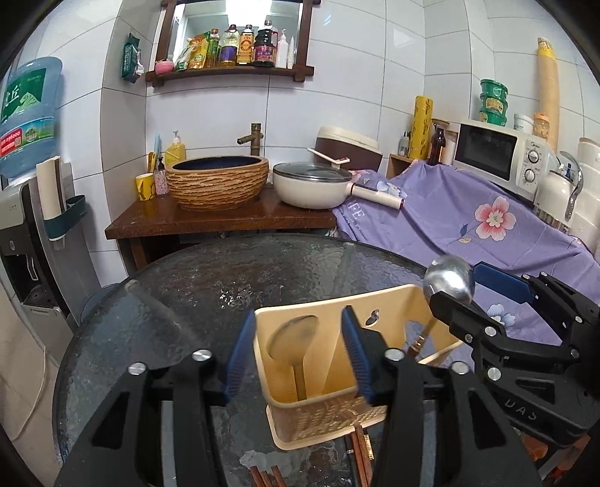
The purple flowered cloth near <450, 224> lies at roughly 704 mm from the camera.
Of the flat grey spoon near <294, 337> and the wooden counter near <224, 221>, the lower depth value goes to the flat grey spoon.
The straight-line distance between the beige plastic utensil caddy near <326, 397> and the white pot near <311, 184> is 654 mm.
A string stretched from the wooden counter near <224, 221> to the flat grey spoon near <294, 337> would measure 563 mm.
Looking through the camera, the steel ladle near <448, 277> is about 137 mm away.
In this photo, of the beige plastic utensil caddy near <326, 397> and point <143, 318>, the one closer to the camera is the beige plastic utensil caddy near <326, 397>.
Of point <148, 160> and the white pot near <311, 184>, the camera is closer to the white pot near <311, 184>.
